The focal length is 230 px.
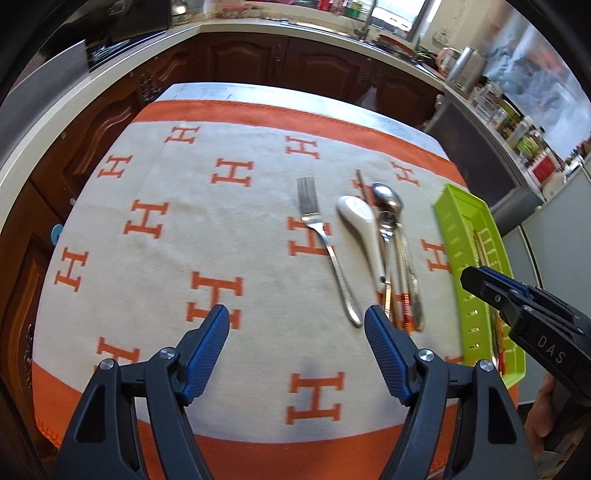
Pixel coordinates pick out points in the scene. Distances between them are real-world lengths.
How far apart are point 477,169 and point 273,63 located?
880 mm

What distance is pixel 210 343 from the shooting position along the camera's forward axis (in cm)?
9.1

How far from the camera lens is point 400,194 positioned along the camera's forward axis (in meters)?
0.30

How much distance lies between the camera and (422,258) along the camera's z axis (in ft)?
0.82

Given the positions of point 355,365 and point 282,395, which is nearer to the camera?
point 282,395

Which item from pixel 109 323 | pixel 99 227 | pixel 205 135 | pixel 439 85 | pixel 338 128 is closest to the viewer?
pixel 109 323

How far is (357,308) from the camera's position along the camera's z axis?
20.2 cm

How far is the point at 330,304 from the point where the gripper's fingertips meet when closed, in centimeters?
7.7

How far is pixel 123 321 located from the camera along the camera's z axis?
149 millimetres

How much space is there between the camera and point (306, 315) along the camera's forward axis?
0.19 metres

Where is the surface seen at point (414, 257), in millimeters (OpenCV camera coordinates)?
(146, 8, 248)

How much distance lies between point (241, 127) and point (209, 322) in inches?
11.51

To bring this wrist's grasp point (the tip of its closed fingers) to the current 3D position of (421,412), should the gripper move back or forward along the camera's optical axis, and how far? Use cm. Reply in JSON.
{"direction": "back", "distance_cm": 8.4}

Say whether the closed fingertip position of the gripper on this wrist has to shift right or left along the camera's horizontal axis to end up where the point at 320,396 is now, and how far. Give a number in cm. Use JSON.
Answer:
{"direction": "right", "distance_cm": 2.2}

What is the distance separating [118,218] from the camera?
0.625 ft

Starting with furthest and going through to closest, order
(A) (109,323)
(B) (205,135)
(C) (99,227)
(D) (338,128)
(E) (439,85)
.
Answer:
1. (E) (439,85)
2. (D) (338,128)
3. (B) (205,135)
4. (C) (99,227)
5. (A) (109,323)

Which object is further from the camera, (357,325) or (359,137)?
(359,137)

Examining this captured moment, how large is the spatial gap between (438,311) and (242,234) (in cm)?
23.4

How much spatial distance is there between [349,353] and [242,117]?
1.144ft

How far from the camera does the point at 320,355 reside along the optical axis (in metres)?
0.18

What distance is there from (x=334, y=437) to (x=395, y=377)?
12.9 centimetres

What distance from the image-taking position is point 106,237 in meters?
0.18

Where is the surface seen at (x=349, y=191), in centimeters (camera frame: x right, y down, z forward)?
(6.9, -7.4, 27.2)

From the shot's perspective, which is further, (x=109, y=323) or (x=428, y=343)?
(x=428, y=343)

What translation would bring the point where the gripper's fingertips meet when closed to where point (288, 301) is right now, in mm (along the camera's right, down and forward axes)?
(-5, 9, 62)

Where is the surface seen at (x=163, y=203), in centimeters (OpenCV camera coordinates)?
(-13.9, -5.0, 21.1)

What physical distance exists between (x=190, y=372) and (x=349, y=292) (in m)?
0.17
